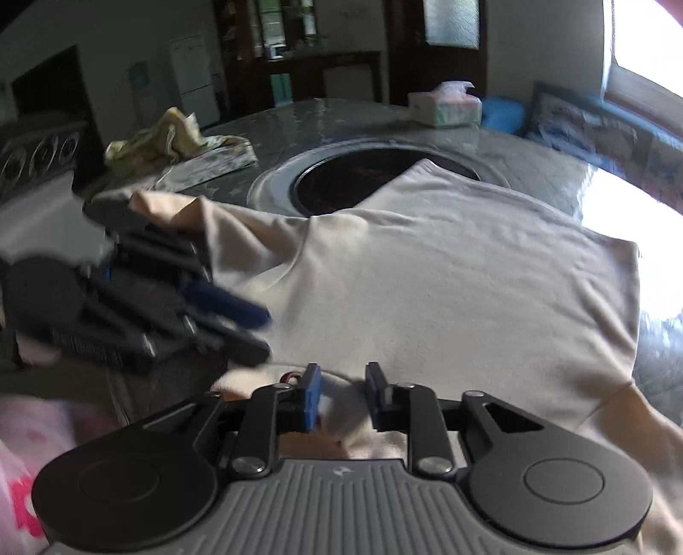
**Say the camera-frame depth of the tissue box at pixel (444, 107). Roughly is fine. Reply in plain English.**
48 cm or so.

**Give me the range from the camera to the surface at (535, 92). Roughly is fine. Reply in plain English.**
It's roughly 131 cm from the lens.

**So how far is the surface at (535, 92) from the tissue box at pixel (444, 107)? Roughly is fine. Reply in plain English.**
Roughly 152 cm in a straight line.

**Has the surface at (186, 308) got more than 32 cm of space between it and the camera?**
no

